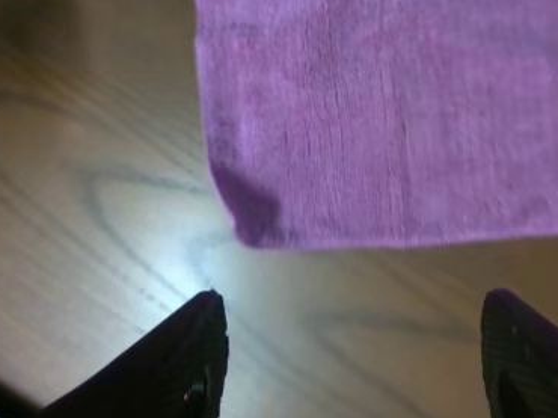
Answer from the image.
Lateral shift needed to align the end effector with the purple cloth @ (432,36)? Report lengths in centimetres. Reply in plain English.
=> About 5 centimeters to the right, I think.
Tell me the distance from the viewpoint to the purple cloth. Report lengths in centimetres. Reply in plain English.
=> Maybe 32 centimeters.
